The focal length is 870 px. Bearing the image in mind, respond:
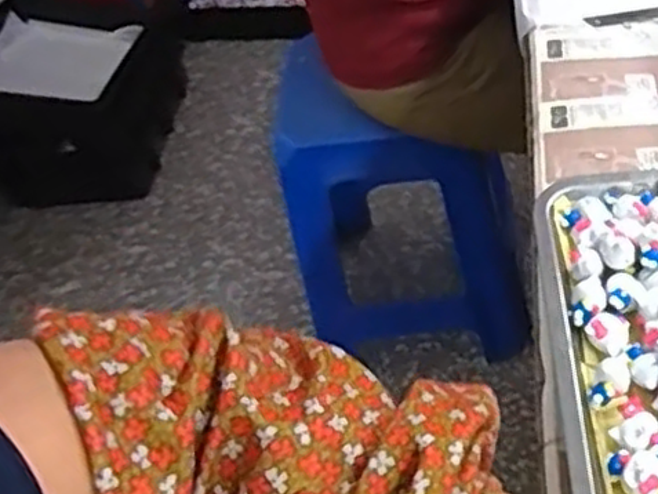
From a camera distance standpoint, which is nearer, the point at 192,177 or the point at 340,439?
the point at 340,439

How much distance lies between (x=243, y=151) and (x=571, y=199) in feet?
4.995

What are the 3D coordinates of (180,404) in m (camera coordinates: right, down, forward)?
(-0.051, 0.056, 0.321)

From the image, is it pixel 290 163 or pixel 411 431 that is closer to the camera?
pixel 411 431

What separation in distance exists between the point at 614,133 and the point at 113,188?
5.291ft

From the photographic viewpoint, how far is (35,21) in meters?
2.300

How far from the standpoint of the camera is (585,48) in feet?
2.473

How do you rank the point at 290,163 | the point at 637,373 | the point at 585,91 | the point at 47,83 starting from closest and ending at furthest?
the point at 637,373
the point at 585,91
the point at 290,163
the point at 47,83

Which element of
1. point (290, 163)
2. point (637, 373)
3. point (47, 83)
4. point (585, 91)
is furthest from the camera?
point (47, 83)

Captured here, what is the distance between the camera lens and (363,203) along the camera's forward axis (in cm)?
173.0

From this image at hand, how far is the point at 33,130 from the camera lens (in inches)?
75.42

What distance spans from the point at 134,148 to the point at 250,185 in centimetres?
29.7

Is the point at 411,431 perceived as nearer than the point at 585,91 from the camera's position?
Yes

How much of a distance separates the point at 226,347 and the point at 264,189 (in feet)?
5.226

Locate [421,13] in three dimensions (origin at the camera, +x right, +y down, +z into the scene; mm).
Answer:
(116, -283, 1070)

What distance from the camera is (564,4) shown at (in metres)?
0.807

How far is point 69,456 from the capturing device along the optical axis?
294 millimetres

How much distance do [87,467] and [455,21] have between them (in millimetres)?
874

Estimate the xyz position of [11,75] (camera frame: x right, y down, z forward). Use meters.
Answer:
(-0.634, -0.350, 1.982)

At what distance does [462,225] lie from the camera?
1.362 meters

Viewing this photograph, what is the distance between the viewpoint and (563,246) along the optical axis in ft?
1.886

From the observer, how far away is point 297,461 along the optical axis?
0.309m

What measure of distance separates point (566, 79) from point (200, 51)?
180.7 cm
